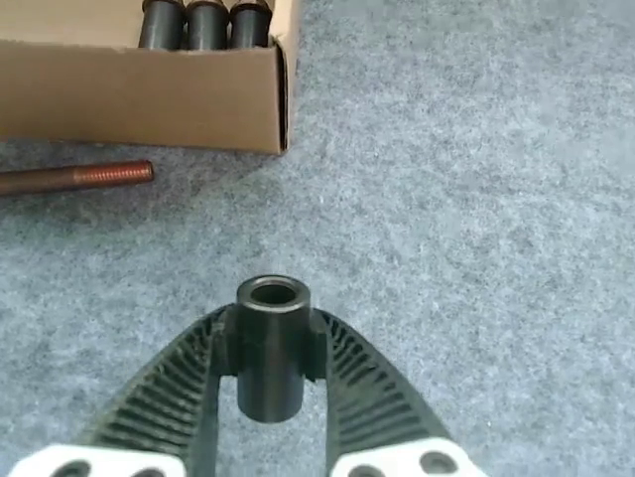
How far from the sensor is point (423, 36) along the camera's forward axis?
0.224 metres

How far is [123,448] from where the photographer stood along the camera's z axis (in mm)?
77

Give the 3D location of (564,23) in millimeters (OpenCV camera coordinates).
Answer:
(129, -105, 230)

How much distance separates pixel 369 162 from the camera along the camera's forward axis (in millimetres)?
195

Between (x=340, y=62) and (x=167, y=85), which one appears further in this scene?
(x=340, y=62)

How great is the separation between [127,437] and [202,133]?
0.414 feet

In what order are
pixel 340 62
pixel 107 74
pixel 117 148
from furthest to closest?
pixel 340 62 > pixel 117 148 > pixel 107 74

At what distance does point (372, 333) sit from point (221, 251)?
66mm

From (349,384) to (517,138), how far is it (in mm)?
154

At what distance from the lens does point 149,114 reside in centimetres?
16.9

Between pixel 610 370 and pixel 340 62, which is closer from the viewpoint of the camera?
pixel 610 370

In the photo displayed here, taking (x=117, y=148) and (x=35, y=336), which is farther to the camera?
(x=117, y=148)

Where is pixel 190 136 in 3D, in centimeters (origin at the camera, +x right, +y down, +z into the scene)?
(-4.8, -3.8, 18.3)

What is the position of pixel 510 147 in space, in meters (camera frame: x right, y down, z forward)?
(0.089, -0.036, 0.200)

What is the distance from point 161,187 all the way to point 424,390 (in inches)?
5.08

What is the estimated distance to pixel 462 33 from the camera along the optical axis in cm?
22.5

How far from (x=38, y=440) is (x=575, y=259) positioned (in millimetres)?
207

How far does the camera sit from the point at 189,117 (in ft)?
0.557

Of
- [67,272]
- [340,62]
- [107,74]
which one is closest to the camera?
[107,74]

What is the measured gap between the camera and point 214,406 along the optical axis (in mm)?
97

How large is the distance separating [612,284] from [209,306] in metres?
0.156

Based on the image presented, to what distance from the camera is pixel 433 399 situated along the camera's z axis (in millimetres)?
159

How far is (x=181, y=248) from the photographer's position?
177mm
